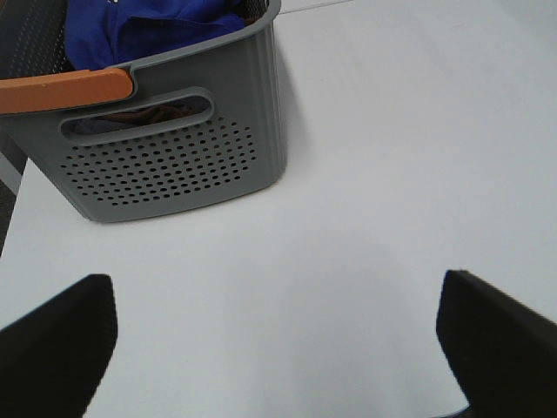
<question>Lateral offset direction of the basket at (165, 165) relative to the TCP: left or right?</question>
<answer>left</answer>
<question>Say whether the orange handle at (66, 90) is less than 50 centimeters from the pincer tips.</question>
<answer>yes</answer>
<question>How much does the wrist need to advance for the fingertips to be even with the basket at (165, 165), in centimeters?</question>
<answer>27.2 centimeters</answer>
